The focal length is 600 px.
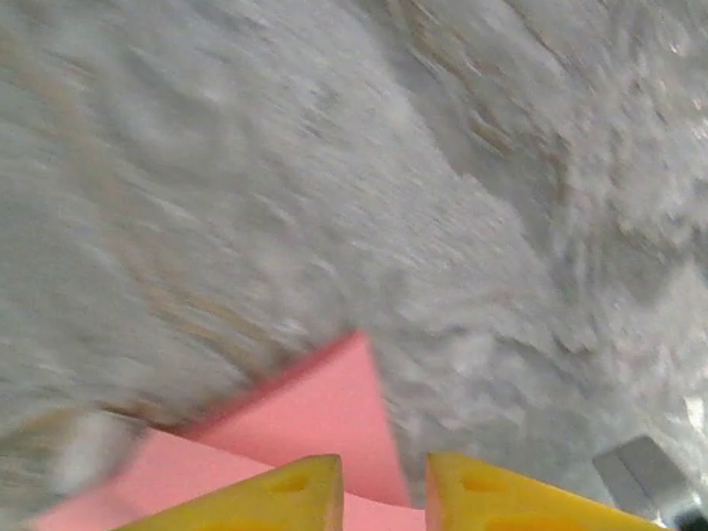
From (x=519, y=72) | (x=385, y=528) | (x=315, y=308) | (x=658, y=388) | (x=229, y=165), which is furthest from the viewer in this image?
(x=658, y=388)

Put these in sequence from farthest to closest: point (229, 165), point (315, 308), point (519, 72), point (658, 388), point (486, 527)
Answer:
point (658, 388)
point (519, 72)
point (315, 308)
point (229, 165)
point (486, 527)

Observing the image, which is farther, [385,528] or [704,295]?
[704,295]

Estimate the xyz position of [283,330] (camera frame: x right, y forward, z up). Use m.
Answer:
(-0.020, 0.169, -0.018)

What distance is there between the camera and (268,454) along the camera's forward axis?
6.64 inches

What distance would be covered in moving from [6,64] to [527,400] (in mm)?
215

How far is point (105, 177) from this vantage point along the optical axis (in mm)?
135

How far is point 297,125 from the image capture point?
166mm

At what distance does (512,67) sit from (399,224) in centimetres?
8.3

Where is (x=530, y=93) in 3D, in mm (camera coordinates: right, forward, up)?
(70, 233, 68)

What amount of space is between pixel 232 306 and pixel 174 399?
0.089 feet

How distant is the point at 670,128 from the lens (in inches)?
12.41

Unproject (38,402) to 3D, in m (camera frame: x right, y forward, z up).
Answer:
(-0.068, 0.131, -0.030)

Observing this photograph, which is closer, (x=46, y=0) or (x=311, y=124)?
(x=46, y=0)

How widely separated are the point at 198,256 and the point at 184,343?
22mm

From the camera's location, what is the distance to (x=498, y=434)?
23.8cm

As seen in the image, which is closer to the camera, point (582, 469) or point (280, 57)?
point (280, 57)

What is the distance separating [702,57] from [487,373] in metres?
0.24

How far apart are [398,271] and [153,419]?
3.44 inches

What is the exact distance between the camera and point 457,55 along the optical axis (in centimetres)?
20.5

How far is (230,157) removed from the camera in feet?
0.51

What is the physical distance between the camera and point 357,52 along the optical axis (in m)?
0.18

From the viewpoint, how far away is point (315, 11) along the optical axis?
16.7 centimetres
